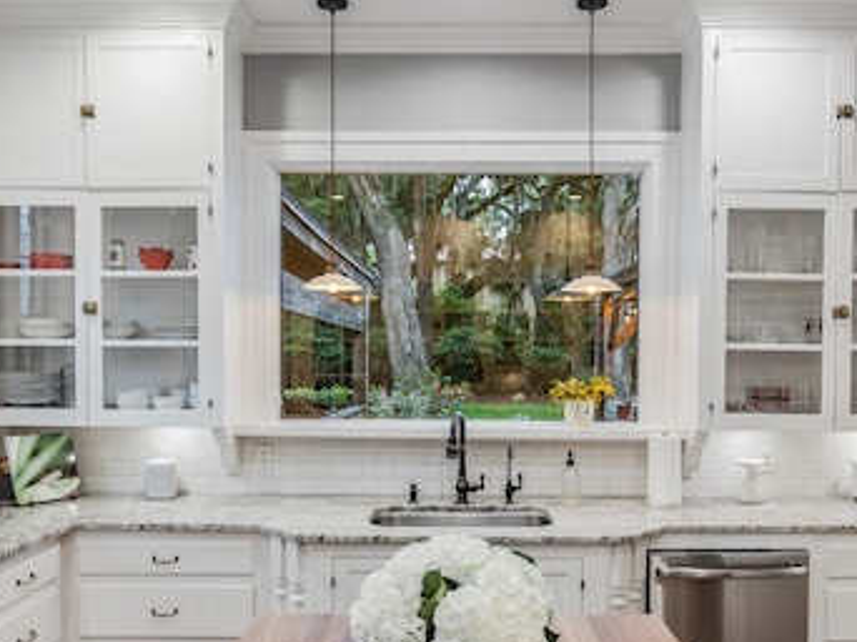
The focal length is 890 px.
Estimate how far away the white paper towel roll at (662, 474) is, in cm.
374.0
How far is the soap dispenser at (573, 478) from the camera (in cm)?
389.8
